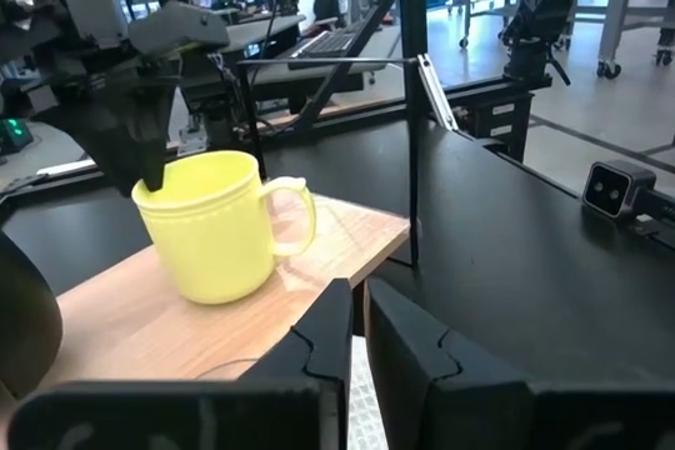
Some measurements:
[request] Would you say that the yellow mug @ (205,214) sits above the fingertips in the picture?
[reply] Yes
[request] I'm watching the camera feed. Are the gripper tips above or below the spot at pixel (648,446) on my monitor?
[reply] Above
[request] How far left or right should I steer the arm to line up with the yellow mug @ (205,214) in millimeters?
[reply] Left 85 millimeters
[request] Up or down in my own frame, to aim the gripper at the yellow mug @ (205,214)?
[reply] Down
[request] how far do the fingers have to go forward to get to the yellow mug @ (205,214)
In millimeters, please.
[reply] ~152 millimeters
